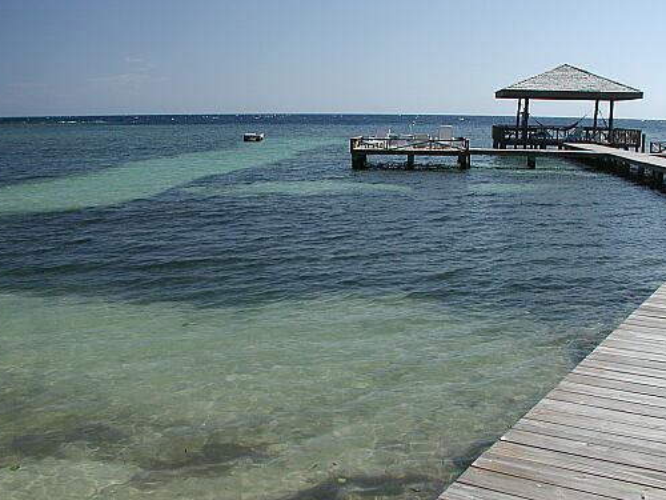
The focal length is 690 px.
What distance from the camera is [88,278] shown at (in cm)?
1159

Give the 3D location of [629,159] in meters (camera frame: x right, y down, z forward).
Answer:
(11.10, -3.40, 25.38)

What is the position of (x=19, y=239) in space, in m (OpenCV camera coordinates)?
(-6.95, -0.23, 15.50)

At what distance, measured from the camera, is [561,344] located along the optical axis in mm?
7671

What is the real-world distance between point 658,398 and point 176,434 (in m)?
3.73

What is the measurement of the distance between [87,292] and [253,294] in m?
2.59

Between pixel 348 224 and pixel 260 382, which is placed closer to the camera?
pixel 260 382

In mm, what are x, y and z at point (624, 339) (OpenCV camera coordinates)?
(2395, 734, 5543)

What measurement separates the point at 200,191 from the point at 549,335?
18660mm

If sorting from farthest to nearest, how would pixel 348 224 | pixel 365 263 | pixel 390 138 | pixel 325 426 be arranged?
pixel 390 138 > pixel 348 224 > pixel 365 263 > pixel 325 426

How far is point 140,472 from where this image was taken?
5.12 meters

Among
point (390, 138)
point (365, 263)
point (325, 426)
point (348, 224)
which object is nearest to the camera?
point (325, 426)

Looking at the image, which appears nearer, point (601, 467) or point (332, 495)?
point (601, 467)

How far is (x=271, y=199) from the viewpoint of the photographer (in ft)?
73.1

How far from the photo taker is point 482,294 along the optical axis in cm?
993

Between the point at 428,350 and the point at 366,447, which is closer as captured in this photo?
the point at 366,447

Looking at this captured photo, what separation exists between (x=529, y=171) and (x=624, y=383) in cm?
2690

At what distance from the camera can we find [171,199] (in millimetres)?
22569

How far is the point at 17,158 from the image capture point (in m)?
46.3

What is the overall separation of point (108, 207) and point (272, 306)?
42.1 feet

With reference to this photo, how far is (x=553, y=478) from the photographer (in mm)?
3374

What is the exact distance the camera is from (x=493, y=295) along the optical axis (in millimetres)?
9868

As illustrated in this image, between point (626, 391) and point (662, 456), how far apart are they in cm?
90
